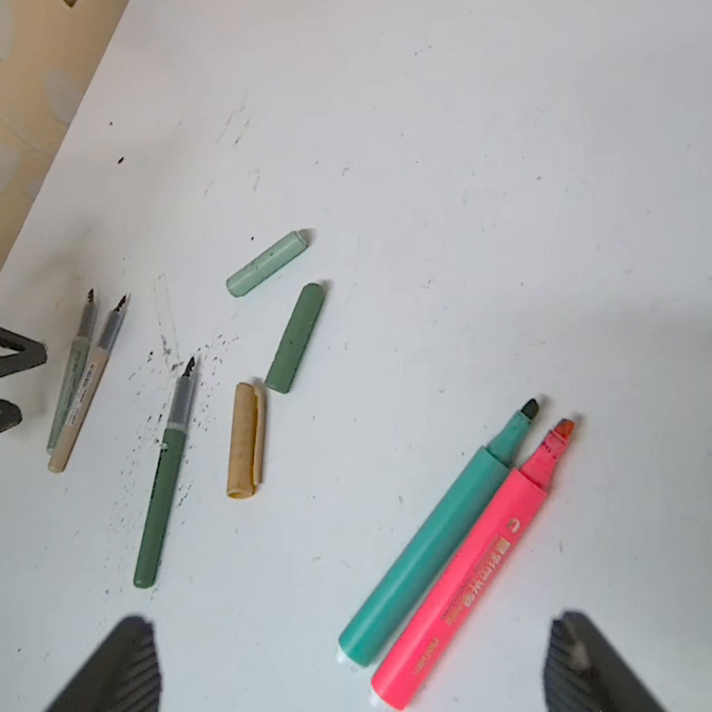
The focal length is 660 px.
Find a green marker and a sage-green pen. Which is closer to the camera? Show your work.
Green marker: pixel (435, 544), depth ≈ 26.0 cm
Sage-green pen: pixel (83, 340), depth ≈ 49.6 cm
Comparison: 26.0 < 49.6
Answer: green marker
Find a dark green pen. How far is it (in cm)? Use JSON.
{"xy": [187, 381], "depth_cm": 40.2}
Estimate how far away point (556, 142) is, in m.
0.317
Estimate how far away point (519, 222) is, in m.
0.310
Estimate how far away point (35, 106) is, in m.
0.757
